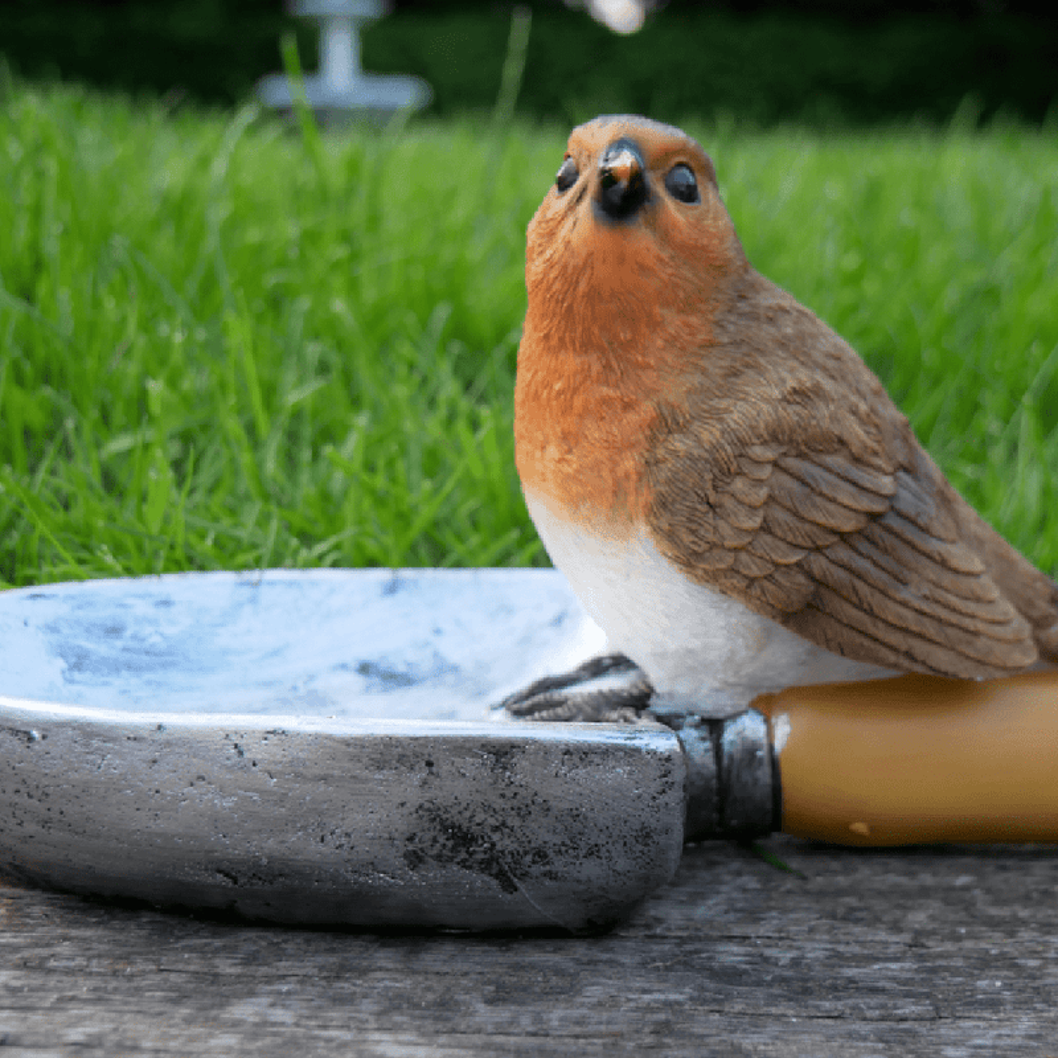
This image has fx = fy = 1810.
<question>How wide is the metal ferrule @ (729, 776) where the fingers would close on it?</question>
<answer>1.9cm</answer>
